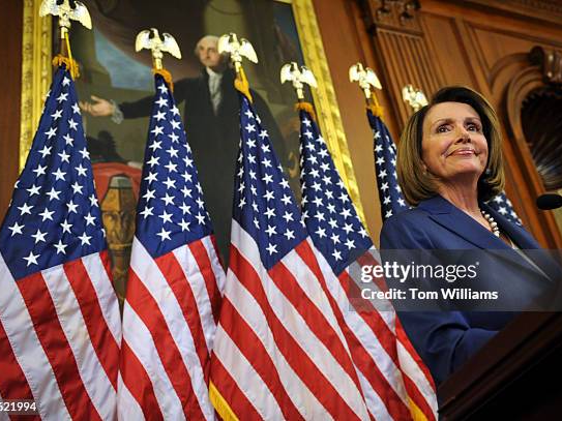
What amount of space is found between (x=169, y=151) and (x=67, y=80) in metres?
0.76

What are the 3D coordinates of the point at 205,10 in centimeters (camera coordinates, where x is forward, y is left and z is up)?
(516, 65, 171)

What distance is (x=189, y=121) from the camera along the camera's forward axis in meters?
4.47

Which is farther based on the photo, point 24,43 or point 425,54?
point 425,54

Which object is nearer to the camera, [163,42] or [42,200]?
[42,200]

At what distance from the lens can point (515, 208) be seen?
17.6 feet

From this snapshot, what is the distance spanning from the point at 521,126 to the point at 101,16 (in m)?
4.33

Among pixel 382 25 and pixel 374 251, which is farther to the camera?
pixel 382 25

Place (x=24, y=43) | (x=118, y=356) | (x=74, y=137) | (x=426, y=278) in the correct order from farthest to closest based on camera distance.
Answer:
(x=24, y=43), (x=74, y=137), (x=118, y=356), (x=426, y=278)

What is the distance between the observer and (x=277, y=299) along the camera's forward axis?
332cm

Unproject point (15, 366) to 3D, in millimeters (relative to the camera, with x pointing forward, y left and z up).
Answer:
(2717, 1191, -700)

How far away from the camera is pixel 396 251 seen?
1.70 metres

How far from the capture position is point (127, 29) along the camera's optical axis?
4769mm

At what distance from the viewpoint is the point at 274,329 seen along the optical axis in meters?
3.19

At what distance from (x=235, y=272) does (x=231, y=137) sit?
1.51 meters

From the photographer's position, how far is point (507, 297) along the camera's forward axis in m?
1.63

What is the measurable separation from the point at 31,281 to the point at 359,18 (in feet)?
14.1

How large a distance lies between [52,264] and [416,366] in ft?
6.63

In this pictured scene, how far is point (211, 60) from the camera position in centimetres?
487

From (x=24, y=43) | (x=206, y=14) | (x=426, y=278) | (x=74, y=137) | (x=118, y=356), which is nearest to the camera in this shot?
(x=426, y=278)

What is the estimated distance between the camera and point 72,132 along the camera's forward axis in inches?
138

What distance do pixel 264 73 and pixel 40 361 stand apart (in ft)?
10.1

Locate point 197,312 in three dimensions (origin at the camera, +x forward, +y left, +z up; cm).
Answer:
(312, 43, -53)
